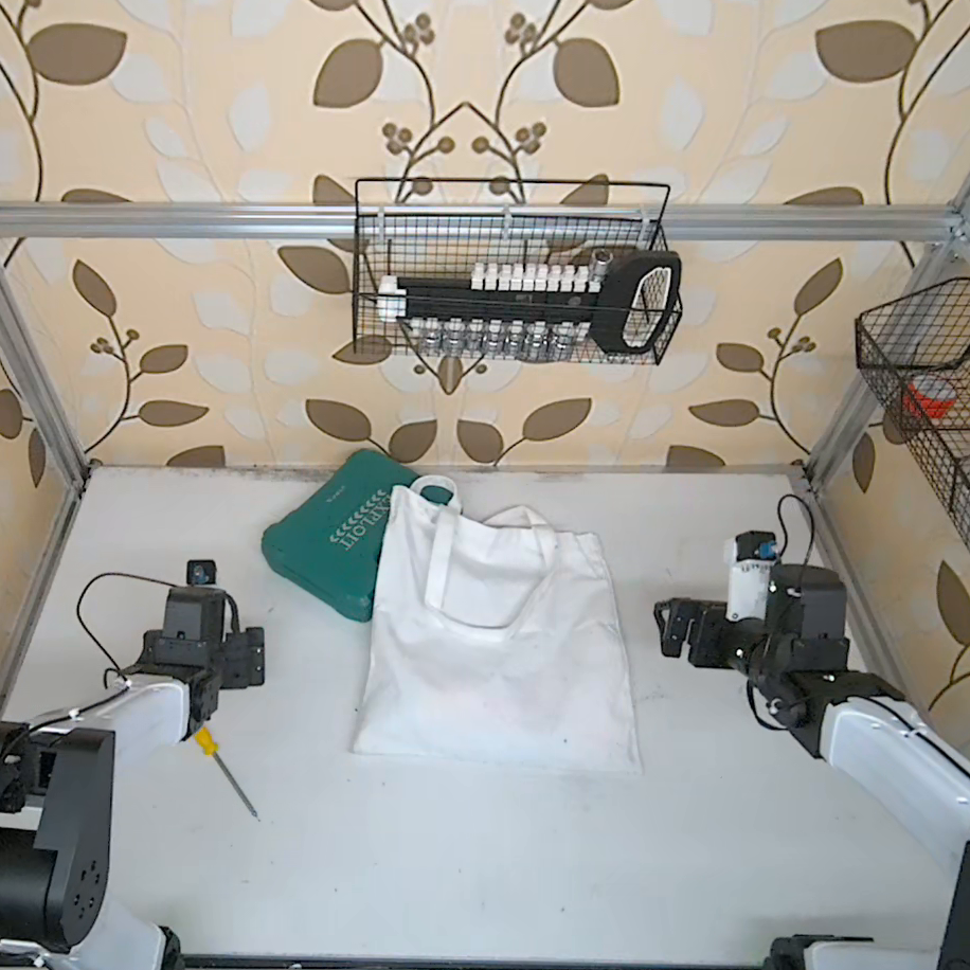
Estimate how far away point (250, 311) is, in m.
1.04
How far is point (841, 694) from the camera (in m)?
0.62
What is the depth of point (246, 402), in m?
1.16
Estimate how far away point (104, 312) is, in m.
1.05
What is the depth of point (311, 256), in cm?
98.7
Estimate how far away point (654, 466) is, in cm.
126.2
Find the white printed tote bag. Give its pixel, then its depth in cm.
(499, 636), 99.3 cm
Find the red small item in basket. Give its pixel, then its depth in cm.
(934, 394), 88.8 cm
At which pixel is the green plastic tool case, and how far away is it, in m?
(327, 545), 1.070 m
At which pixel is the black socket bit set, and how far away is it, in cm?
(629, 302), 85.1 cm
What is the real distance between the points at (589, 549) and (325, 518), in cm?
38.1
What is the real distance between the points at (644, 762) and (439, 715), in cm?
24.8
